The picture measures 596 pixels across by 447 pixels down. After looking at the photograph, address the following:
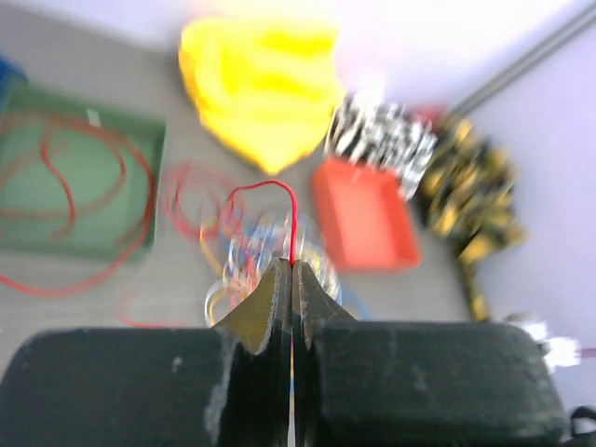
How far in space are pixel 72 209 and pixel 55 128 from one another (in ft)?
0.393

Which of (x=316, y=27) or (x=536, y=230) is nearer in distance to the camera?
(x=316, y=27)

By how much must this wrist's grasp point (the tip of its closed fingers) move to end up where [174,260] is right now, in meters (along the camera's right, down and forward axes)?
(-0.169, 0.030, 0.357)

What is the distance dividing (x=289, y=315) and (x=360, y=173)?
661mm

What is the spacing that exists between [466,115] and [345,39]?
0.413 metres

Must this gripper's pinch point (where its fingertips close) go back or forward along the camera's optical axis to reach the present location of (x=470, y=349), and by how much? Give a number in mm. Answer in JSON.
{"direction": "back", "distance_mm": 117}

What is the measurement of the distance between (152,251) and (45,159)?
179 millimetres

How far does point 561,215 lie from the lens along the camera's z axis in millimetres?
727

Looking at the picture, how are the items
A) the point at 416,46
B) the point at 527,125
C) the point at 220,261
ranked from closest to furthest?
1. the point at 220,261
2. the point at 416,46
3. the point at 527,125

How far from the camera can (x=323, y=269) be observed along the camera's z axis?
2.076 feet

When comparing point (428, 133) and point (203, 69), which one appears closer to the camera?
point (203, 69)

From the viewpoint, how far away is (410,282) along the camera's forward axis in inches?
29.22

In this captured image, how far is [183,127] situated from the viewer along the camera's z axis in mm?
606

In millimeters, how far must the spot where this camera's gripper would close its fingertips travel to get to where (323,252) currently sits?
502

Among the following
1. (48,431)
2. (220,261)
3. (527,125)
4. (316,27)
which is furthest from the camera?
(527,125)

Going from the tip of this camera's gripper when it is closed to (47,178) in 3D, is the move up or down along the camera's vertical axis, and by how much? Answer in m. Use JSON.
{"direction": "up", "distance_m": 0.078}

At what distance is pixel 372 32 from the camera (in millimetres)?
685

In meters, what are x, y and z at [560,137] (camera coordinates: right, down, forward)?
(0.535, -0.181, 0.741)

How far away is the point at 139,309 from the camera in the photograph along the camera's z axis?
0.458m

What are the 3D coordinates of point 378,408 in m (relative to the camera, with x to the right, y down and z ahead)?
(0.006, 0.015, 0.029)

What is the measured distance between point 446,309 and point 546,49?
1.913 ft

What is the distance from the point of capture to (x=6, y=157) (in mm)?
445

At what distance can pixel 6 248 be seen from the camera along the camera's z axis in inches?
15.55

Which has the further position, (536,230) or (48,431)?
(536,230)

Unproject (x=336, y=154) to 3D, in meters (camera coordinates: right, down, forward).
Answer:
(0.080, -0.151, 0.774)

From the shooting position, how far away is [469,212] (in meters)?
0.786

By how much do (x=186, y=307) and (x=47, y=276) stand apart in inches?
6.51
